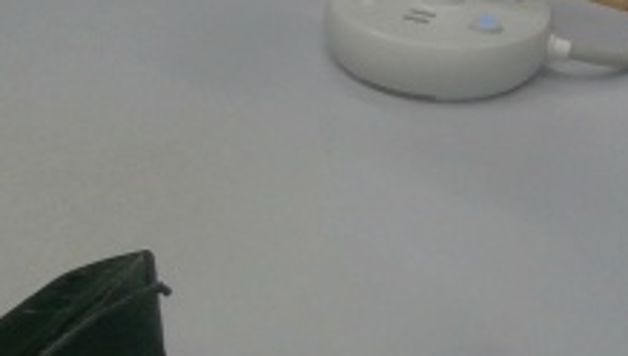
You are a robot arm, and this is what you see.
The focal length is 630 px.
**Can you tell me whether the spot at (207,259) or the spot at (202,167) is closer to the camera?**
The spot at (207,259).

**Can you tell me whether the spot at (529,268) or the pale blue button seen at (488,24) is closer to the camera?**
The spot at (529,268).

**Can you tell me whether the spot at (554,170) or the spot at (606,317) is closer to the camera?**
The spot at (606,317).

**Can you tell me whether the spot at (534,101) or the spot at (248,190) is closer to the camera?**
The spot at (248,190).

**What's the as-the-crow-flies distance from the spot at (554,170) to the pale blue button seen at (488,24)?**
Roughly 8 cm.

